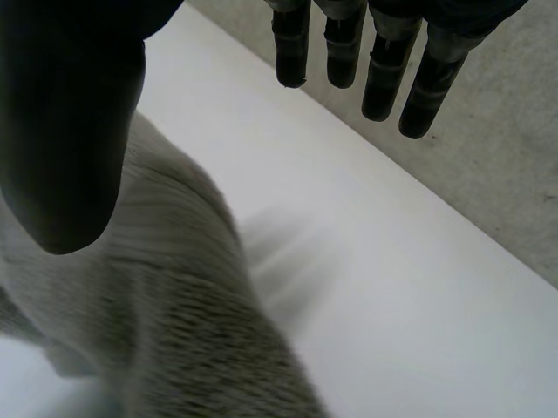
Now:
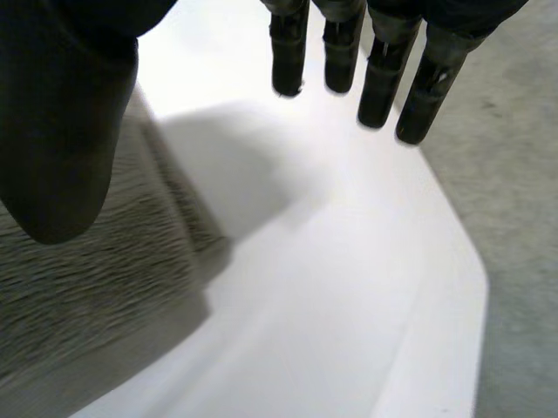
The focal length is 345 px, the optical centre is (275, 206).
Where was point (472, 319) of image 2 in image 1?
out of view
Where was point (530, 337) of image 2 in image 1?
out of view
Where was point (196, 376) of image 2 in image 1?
out of view
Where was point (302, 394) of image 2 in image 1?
out of view
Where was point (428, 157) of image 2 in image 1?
[512, 249]
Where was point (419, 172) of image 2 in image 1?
[514, 268]
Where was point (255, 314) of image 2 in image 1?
out of view
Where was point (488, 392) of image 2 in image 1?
out of view
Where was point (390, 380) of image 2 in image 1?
out of view
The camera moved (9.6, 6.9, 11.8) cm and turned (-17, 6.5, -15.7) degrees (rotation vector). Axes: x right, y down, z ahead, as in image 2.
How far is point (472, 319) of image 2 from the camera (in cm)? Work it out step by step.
Match in image 1: out of view, so can't triangulate
Depth ~ 43.6 cm
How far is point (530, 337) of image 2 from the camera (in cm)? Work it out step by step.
Match in image 1: out of view, so can't triangulate
Depth ~ 54.6 cm
